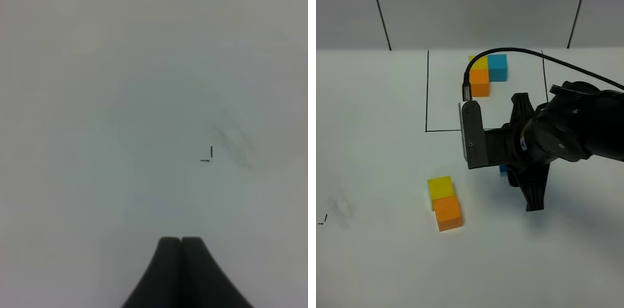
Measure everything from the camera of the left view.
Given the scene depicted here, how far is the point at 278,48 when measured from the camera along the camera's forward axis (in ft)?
1.27

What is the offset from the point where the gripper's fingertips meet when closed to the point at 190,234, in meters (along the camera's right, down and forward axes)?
(0.023, 0.042, 0.183)

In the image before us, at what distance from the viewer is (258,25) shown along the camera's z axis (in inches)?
15.89

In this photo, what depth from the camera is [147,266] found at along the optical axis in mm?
292

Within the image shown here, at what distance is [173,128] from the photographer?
1.134ft

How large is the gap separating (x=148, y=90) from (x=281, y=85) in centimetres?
15.8

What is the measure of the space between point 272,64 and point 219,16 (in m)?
0.10

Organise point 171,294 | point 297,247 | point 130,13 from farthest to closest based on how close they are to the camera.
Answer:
point 130,13
point 297,247
point 171,294

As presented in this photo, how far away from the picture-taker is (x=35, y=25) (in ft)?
1.33

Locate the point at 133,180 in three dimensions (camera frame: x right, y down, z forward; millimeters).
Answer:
(-21, 27, 323)

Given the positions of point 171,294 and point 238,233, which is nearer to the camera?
point 171,294

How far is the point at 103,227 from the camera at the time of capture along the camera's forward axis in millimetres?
305

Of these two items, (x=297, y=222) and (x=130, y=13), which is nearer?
(x=297, y=222)

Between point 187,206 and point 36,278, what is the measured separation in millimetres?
147

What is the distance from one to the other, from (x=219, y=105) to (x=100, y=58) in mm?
154

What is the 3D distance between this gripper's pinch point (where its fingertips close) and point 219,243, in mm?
193

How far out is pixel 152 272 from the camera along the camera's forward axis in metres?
0.09

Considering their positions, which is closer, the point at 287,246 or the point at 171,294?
the point at 171,294

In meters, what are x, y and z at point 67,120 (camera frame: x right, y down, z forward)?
(-0.094, -0.037, 0.351)

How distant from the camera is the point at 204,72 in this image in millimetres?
375

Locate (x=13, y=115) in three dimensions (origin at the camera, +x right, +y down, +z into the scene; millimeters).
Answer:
(-153, -42, 354)

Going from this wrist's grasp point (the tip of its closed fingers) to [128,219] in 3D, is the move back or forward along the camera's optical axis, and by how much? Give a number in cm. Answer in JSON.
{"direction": "forward", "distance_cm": 19.0}

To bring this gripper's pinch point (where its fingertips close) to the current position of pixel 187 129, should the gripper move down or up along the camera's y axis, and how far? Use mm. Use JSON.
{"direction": "up", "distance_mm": 61}

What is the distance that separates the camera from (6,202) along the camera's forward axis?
0.32 meters

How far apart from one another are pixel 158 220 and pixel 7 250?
0.454ft

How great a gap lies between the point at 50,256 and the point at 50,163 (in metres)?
0.09

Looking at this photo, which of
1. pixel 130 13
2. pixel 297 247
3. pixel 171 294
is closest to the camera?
pixel 171 294
